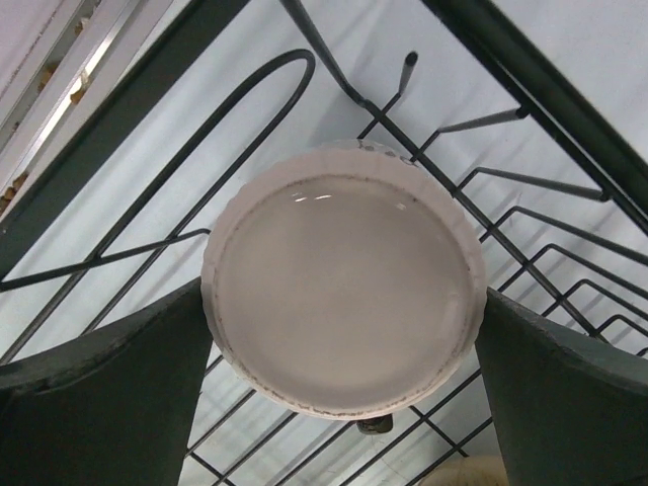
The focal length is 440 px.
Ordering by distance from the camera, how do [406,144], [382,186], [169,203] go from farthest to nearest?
[169,203], [406,144], [382,186]

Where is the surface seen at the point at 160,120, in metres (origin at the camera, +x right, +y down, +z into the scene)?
(-0.088, -0.066, 0.239)

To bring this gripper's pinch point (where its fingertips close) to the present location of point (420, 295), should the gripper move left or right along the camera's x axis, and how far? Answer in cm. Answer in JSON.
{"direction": "right", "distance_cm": 2.1}

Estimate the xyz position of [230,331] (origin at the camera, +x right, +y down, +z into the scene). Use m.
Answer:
(-0.027, 0.026, 0.128)

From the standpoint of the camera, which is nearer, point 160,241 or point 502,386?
point 502,386

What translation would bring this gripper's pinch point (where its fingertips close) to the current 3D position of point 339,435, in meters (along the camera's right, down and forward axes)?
(0.004, 0.102, 0.121)

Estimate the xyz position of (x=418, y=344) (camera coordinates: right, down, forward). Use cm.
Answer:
(2.7, 2.9, 12.4)

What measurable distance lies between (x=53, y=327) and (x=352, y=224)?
0.794 ft

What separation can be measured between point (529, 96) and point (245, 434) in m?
0.260

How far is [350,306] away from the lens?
12.3 cm

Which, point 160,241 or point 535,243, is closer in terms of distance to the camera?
point 535,243

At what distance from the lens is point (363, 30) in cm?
21.7

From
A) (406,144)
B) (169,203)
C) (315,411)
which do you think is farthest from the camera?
(169,203)

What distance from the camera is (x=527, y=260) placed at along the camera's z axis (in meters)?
0.231

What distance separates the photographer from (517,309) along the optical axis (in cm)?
11.4

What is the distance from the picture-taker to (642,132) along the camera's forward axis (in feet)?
0.705

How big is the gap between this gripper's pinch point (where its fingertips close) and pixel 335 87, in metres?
0.125

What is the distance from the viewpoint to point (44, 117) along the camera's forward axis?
0.838 ft

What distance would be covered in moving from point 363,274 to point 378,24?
0.153m

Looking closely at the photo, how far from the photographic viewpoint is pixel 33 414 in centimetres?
6.5

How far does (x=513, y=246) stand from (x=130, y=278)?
22.0cm

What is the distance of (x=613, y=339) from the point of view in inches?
9.39

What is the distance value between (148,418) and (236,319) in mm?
35

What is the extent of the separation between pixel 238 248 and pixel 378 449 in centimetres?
20.5

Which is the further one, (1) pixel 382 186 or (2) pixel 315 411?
(2) pixel 315 411

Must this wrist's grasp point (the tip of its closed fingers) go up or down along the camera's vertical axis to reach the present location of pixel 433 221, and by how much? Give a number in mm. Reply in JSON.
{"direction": "up", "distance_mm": 24}

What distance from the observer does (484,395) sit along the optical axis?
255 millimetres
